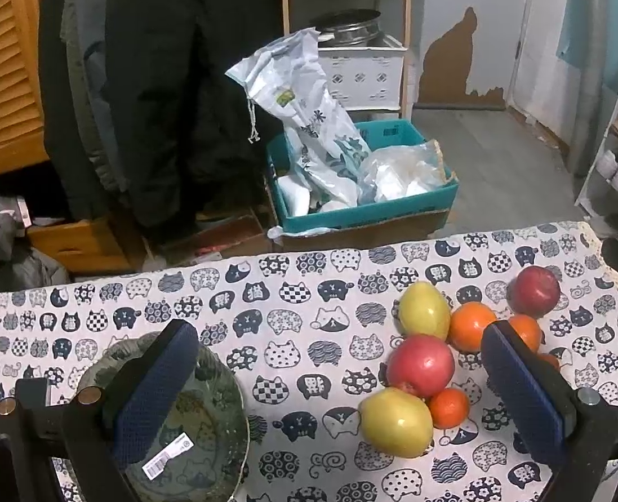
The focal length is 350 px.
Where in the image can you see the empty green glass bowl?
[204, 440]

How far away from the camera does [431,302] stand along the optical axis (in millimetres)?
385

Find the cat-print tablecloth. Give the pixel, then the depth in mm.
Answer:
(283,310), 432 mm

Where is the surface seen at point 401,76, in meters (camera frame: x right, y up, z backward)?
(0.221, 0.419, -0.738)

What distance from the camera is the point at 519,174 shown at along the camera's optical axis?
1.25 m

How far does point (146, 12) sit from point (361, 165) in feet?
1.63

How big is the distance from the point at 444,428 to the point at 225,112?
620 millimetres

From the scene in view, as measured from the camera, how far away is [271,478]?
28.7cm

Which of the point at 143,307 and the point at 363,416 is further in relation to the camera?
the point at 143,307

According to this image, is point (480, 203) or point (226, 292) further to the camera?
point (480, 203)

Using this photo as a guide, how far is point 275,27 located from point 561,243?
729 mm

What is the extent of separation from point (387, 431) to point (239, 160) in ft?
1.87

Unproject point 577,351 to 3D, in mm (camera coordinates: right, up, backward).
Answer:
(373, -154, -366)

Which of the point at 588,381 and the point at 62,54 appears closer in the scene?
the point at 588,381

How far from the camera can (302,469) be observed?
299 mm

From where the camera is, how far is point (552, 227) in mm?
492

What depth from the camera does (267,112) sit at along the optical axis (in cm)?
60.7

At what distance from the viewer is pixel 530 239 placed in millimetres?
483

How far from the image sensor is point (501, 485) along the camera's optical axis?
26.1cm
